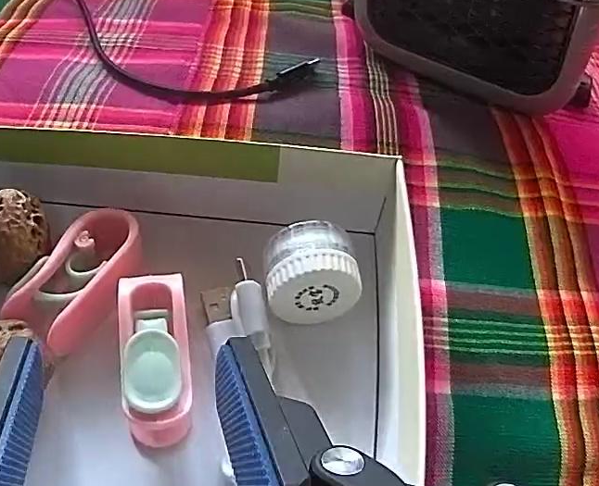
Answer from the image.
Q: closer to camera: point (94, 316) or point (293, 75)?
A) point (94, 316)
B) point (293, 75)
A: A
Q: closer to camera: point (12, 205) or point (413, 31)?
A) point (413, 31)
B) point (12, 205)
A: B
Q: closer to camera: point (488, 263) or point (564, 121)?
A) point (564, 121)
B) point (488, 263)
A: B
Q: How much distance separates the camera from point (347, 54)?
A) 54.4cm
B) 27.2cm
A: B
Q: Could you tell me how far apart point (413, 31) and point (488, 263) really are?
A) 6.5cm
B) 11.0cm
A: B
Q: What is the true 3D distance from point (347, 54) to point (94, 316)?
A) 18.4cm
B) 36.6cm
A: A
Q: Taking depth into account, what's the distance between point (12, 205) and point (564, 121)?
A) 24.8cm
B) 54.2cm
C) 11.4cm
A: A
